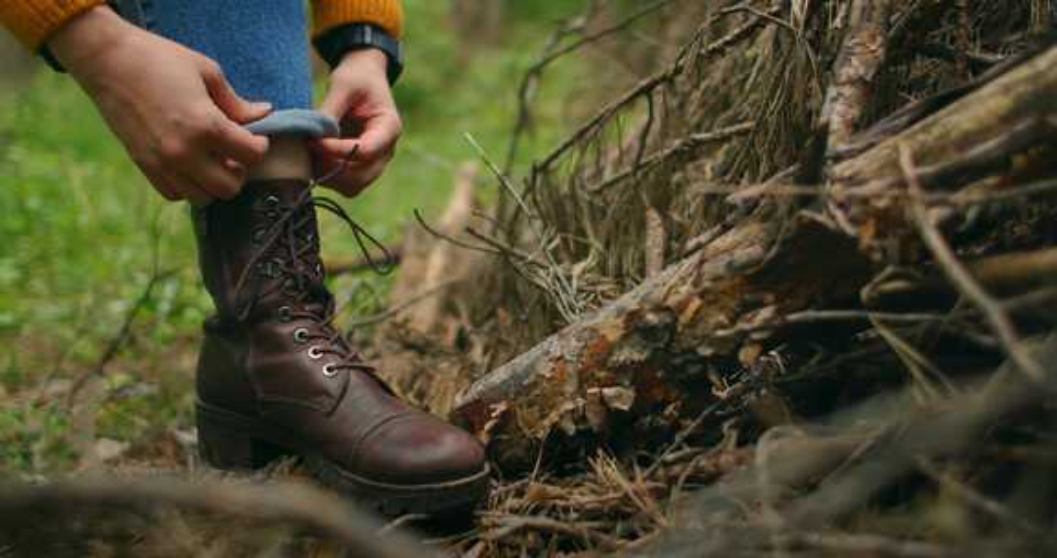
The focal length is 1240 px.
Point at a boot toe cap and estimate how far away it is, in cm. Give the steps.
Location: (421, 452)
Edges: (356, 452), (483, 454)
Apparent span = √((483 - 356)² + (454 - 452)²) = 127 px
Actual span ≈ 10.6 cm
Distance = focal length × actual span / apparent span = 1240 × 10.6 / 127 = 103.5 cm
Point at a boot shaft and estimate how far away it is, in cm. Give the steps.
Location: (259, 246)
Edges: (217, 316), (298, 180)
Apparent span = √((298 - 217)² + (316 - 180)²) = 158 px
Actual span ≈ 14.6 cm
Distance = focal length × actual span / apparent span = 1240 × 14.6 / 158 = 114.6 cm
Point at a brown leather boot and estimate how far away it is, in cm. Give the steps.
Location: (309, 368)
Edges: (195, 210), (411, 511)
Apparent span = √((411 - 195)² + (511 - 210)²) = 370 px
Actual span ≈ 33.9 cm
Distance = focal length × actual span / apparent span = 1240 × 33.9 / 370 = 113.6 cm
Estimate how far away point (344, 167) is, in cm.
115.6
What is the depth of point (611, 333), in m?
1.021
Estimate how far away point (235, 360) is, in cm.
115.4
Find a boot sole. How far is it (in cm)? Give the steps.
Location: (270, 446)
Edges: (200, 432), (476, 505)
Apparent span = √((476 - 200)² + (505 - 432)²) = 285 px
Actual span ≈ 26.6 cm
Distance = focal length × actual span / apparent span = 1240 × 26.6 / 285 = 115.7 cm
